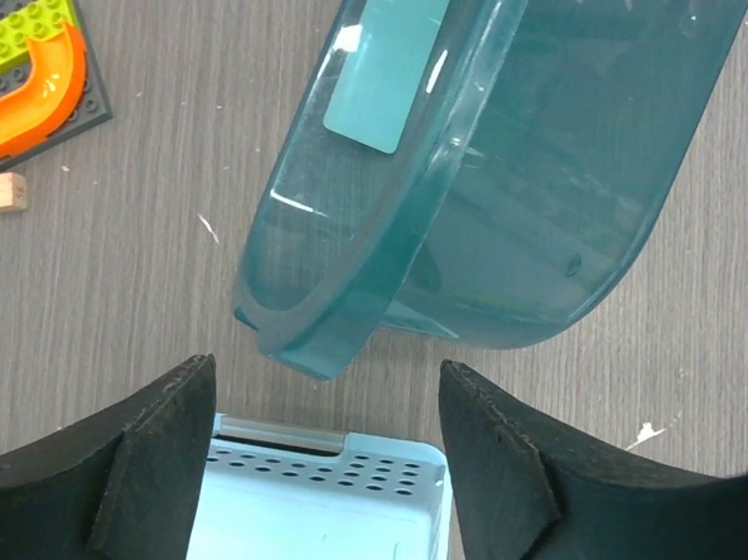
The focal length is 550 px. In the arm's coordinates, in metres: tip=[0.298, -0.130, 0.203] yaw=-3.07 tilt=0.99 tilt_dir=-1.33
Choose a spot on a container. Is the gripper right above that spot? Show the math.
Container: at (322, 530)
Where the gripper would land: (407, 362)
Error right in the image ≈ -0.031 m
Error up in the image ≈ -0.077 m
Image right, in the arm's axes = (cos(yaw), sin(yaw)) = (cos(-3.07), sin(-3.07)) = (-0.997, -0.072)
Image up, in the arm's axes = (-sin(yaw), cos(yaw)) = (0.072, -0.997)
Move = error right · image right + error up · image up = -0.031 · (-0.997, -0.072) + (-0.077) · (0.072, -0.997) = (0.025, 0.079) m
New position = tip + move = (0.298, -0.130) + (0.025, 0.079) = (0.323, -0.051) m
Length of the move = √(0.025² + 0.079²) = 0.083 m
Lined up (within 0.02 m)? 0.083 ≥ 0.02, so no
